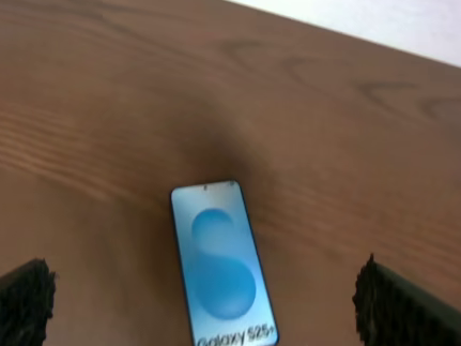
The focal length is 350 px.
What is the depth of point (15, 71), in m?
0.402
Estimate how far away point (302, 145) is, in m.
0.411
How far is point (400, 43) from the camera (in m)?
0.518
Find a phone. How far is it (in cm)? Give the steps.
Pixel: (228, 299)
Edges: (182, 274), (259, 262)
Size in the image = sqrt((259 - 182)^2 + (274 - 262)^2) = 78 px
Actual size: about 7.3 cm
Distance from the camera = focal length * actual size / size in the image = 350 * 7.3 / 78 = 32.8 cm
